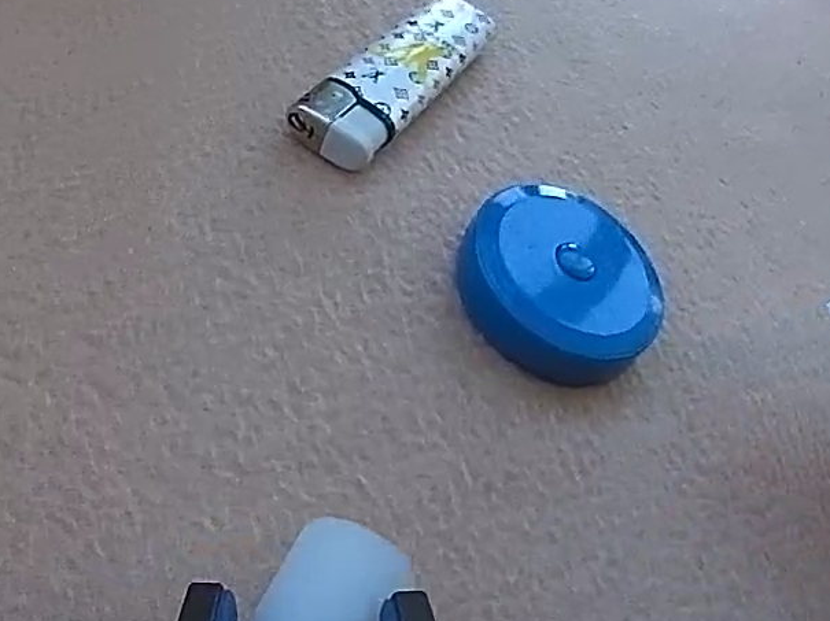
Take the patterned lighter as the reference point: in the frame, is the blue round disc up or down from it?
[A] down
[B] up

A

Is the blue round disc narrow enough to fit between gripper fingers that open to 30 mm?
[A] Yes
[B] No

B

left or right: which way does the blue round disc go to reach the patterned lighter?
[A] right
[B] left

B

